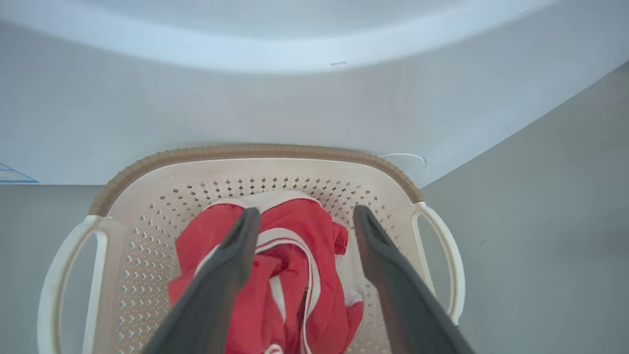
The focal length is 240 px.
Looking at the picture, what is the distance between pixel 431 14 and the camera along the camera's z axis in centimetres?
14.7

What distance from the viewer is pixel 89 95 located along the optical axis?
172 millimetres

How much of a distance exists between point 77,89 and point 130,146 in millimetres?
70

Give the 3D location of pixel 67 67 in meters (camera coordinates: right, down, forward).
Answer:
(-0.164, -0.081, 0.147)

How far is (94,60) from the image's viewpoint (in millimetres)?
146

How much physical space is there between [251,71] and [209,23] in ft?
0.12

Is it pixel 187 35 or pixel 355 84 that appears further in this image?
pixel 355 84

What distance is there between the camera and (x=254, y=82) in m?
0.18

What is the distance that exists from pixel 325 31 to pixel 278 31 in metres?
0.03

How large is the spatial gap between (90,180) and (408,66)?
0.29m

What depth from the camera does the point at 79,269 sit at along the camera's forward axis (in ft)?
0.66

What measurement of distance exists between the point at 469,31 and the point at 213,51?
17.6 cm

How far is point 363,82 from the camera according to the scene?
196 mm

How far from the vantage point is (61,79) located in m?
0.15

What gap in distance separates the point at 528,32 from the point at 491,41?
2.7cm

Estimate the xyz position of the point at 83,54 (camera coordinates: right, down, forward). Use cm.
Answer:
(-14.7, -8.6, 14.1)

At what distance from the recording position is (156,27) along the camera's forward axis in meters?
0.14

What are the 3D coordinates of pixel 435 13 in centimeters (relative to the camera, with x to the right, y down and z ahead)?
(7.5, -11.1, 14.6)

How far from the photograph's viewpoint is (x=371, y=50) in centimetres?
16.8

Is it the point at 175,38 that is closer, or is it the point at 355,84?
the point at 175,38

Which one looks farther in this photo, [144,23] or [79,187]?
[79,187]
